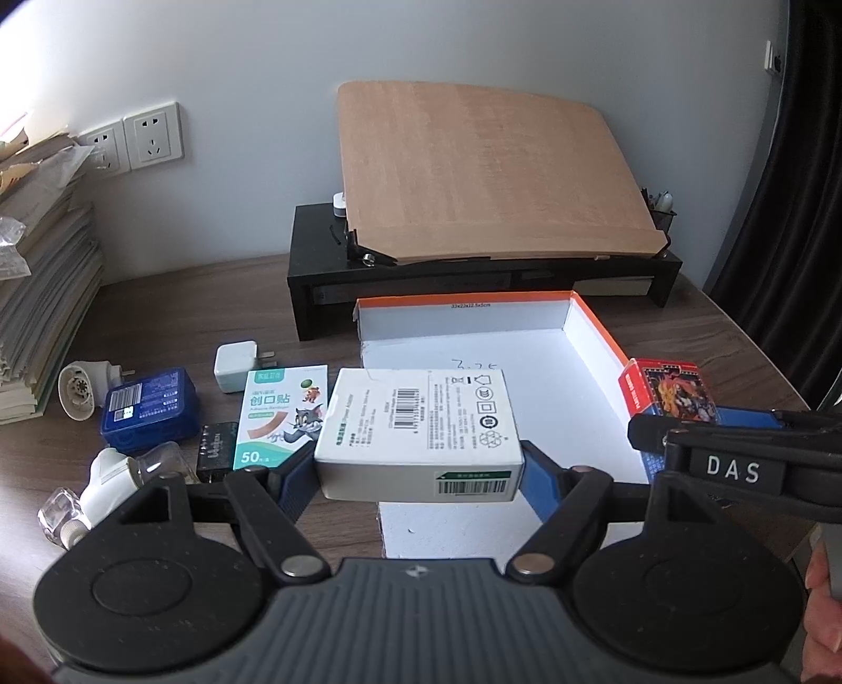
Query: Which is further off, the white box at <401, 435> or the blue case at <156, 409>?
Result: The blue case.
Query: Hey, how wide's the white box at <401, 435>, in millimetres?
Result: Around 71 millimetres.
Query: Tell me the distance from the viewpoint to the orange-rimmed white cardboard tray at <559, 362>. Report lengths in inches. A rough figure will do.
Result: Around 15 inches.
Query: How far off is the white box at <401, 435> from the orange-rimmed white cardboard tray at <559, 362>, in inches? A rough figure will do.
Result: Around 11 inches.
